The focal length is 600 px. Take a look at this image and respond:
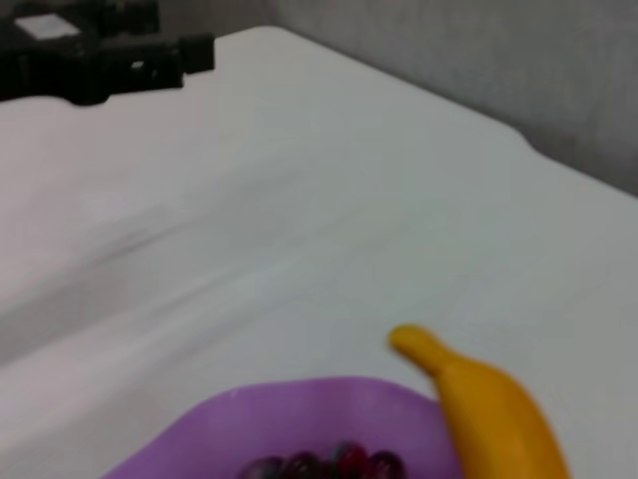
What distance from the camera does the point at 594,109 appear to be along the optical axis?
56.5 centimetres

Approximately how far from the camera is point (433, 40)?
686 mm

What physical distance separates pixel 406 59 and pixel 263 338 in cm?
45.5

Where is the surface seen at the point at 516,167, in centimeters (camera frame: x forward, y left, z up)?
(55.7, -17.5, 6.8)

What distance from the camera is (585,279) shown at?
0.433 meters

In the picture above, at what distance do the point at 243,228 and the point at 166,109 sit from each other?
23.6 cm

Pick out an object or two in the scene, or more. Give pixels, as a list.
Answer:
- dish [249,419]
- banana [498,419]

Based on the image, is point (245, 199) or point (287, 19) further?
point (287, 19)

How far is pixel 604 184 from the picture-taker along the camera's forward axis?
53.5cm

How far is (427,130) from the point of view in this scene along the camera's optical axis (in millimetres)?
618

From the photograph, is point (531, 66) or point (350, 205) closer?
point (350, 205)

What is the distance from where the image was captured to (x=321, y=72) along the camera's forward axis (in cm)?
73.5

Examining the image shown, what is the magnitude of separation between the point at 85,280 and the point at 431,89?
452 mm

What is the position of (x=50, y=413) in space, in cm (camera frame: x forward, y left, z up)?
(35.1, 15.8, -9.9)

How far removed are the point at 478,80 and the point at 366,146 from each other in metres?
0.164

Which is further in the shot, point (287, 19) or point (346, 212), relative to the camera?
point (287, 19)

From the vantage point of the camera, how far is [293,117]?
64.1 centimetres

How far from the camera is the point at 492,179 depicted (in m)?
0.541
